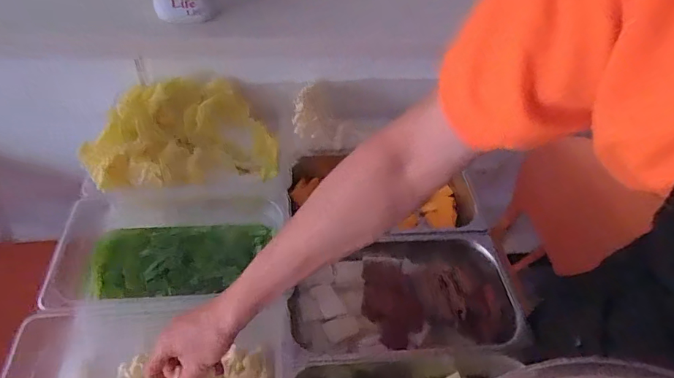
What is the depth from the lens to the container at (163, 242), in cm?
63.6
